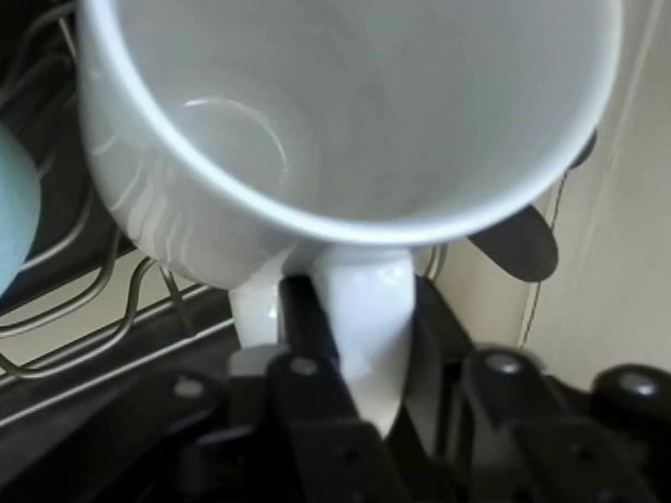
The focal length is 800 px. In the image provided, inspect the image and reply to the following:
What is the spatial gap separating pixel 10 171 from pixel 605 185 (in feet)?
0.749

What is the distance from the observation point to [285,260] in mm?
150

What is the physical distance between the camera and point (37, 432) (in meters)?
0.304

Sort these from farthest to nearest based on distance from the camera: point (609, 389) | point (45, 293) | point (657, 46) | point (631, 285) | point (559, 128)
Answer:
point (631, 285), point (45, 293), point (657, 46), point (559, 128), point (609, 389)

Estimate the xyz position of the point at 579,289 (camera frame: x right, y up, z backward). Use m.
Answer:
(0.103, -0.016, -0.365)

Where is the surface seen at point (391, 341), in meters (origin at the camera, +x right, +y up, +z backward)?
(0.010, -0.017, -0.157)

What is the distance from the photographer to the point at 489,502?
0.117 meters

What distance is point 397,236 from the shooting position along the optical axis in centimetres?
13.5

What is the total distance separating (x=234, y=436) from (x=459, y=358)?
4.1cm

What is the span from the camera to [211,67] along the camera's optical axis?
0.779 ft

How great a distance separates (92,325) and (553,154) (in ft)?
0.723

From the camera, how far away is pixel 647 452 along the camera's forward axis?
124 millimetres

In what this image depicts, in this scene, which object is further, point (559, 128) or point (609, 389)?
point (559, 128)

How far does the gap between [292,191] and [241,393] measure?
0.426 ft

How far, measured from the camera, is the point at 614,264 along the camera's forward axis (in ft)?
1.109

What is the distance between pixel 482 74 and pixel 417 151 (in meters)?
0.028

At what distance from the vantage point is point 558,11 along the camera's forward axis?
0.513ft

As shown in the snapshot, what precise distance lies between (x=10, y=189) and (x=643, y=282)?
0.816 ft

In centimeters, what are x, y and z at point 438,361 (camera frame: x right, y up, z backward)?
(1.7, -1.9, -14.2)

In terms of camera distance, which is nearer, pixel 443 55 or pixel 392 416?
pixel 392 416

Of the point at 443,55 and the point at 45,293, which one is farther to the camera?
the point at 45,293

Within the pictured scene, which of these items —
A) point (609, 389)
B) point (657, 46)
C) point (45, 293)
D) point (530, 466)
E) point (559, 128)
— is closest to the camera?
point (530, 466)

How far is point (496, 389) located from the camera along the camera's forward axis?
0.126 metres
